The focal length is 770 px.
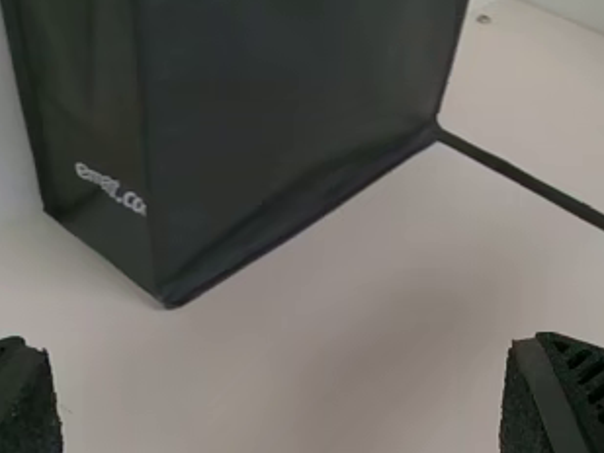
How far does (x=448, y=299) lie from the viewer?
488 mm

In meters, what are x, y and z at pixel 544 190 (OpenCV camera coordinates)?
(0.187, -0.028, 0.586)

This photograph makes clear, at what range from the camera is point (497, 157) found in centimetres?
61.7

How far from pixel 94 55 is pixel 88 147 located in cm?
7.0

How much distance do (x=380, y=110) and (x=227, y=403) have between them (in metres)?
0.24

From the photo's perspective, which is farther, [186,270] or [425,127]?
[425,127]

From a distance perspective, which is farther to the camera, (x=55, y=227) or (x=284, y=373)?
(x=55, y=227)

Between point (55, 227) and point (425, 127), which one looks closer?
point (55, 227)

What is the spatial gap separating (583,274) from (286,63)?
249 mm

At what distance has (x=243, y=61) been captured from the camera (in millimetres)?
410

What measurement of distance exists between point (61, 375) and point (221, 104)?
174mm

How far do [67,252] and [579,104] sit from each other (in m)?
0.47

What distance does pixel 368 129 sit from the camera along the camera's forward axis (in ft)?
1.78

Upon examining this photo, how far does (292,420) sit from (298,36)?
211mm

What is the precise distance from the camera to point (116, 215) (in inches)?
18.34

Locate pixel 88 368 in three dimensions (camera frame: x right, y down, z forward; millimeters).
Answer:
(-119, 80, 428)

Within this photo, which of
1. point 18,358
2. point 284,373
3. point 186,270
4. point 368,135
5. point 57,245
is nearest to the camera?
point 18,358

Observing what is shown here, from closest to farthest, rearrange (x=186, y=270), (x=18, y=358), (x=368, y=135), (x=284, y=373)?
(x=18, y=358), (x=284, y=373), (x=186, y=270), (x=368, y=135)

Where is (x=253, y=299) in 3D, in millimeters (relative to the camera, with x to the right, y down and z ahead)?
(-30, 46, 478)

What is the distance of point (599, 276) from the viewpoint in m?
0.51

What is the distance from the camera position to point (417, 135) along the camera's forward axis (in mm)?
610

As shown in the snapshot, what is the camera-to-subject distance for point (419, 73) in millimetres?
560

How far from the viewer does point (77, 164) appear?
474 millimetres
